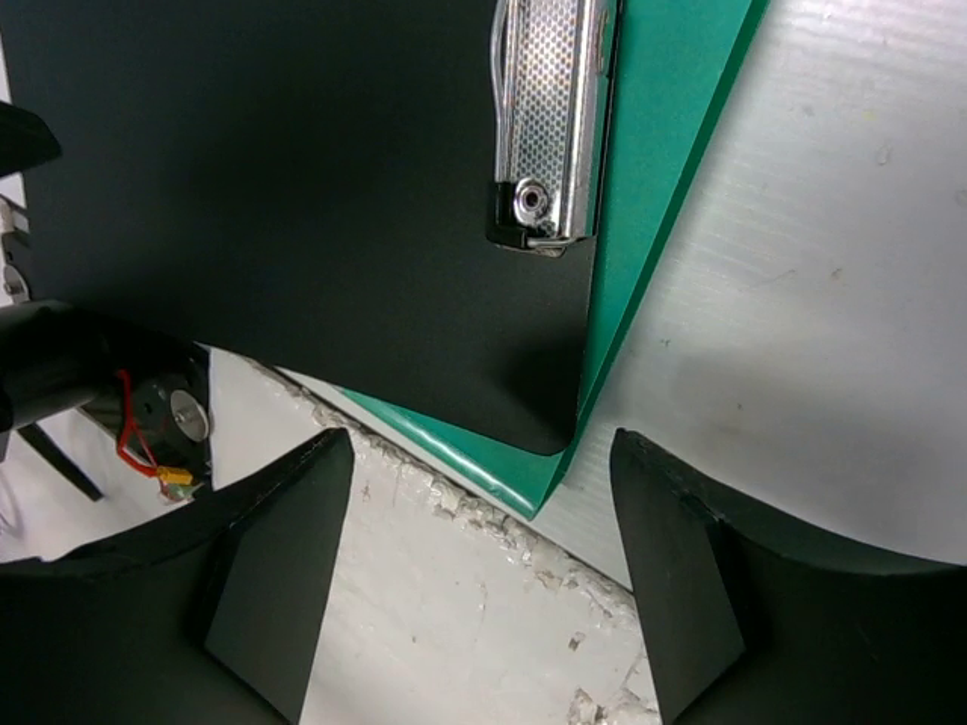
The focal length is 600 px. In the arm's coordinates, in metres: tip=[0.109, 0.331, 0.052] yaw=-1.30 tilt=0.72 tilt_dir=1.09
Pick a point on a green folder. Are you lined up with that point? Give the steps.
Green folder: at (665, 182)
Where the gripper would land, going straight down: (540, 395)
Error right in the image ≈ 0.029 m
Error up in the image ≈ 0.061 m
Image right, in the arm's axes = (cos(yaw), sin(yaw)) = (cos(-1.30), sin(-1.30)) = (0.267, -0.964)
Image up, in the arm's axes = (-sin(yaw), cos(yaw)) = (0.964, 0.267)
Move = error right × image right + error up × image up = 0.029 × (0.267, -0.964) + 0.061 × (0.964, 0.267) = (0.067, -0.012) m
Target = tip + move = (0.109, 0.331) + (0.067, -0.012) = (0.176, 0.319) m
Length of the move = √(0.067² + (-0.012)²) = 0.068 m
Lined up (within 0.02 m)? 0.068 ≥ 0.02, so no
